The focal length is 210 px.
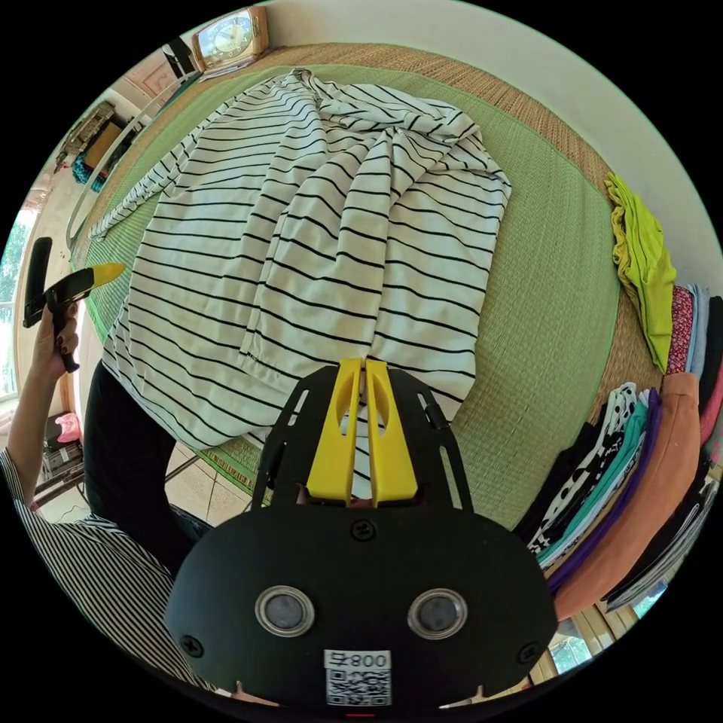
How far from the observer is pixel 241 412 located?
0.601 feet

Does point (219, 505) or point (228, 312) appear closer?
point (228, 312)

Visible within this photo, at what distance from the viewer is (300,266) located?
0.171 meters

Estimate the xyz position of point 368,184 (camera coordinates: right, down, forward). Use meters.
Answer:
(0.004, -0.168, 0.152)

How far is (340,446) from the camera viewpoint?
7.2 centimetres

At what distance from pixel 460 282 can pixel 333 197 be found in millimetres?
142

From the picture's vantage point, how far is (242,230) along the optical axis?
6.75 inches

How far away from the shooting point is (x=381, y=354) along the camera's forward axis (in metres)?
0.179

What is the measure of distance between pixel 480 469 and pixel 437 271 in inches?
8.15

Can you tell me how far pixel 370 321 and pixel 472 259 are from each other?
0.117 metres

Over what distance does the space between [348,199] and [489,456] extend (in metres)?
0.293

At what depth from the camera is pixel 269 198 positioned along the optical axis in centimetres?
16.4

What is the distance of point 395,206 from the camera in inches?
6.62

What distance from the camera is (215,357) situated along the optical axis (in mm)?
181

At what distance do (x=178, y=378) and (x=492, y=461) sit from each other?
35.9 cm

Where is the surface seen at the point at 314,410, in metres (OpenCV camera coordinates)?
(-0.020, 0.018, 0.084)

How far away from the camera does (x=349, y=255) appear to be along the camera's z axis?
16.5cm

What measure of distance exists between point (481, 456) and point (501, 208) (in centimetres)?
26.6

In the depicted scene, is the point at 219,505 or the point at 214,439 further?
the point at 219,505

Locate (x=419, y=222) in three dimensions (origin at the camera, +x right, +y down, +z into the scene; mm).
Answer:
(53, -136, 169)
